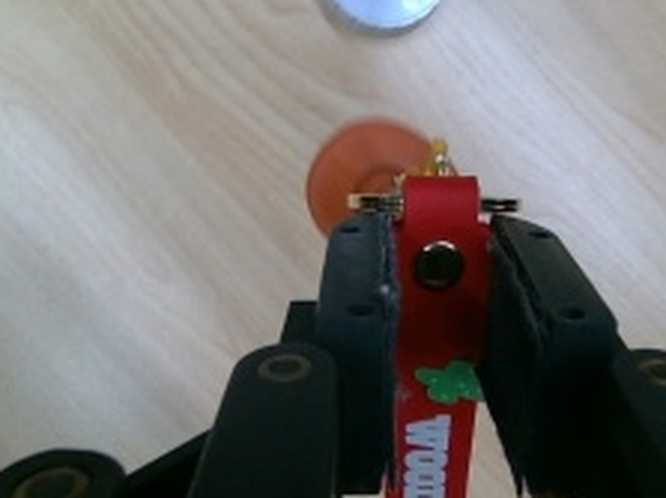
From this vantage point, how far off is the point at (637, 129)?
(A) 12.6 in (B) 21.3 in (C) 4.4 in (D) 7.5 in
A
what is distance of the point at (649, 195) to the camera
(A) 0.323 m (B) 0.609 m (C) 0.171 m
A
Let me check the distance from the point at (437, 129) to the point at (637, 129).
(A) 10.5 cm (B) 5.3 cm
A
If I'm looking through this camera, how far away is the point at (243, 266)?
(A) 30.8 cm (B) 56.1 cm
A
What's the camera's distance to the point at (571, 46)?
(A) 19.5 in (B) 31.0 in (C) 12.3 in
C
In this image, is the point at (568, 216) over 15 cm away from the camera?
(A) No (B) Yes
B
